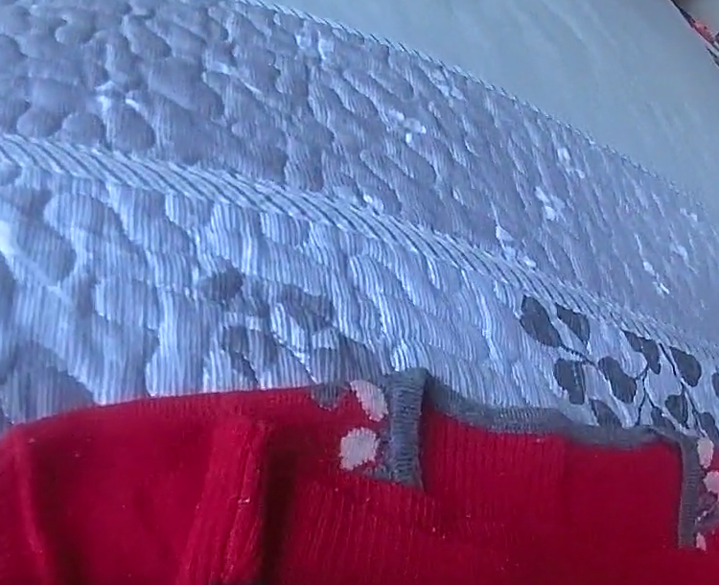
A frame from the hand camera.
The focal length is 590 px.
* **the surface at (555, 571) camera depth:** 168 mm
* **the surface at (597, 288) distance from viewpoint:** 288 mm
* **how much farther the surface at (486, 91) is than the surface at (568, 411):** 125 mm
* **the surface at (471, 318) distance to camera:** 230 mm
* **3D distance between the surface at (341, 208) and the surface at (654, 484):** 172 mm
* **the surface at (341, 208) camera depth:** 226 mm
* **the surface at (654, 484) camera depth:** 224 mm
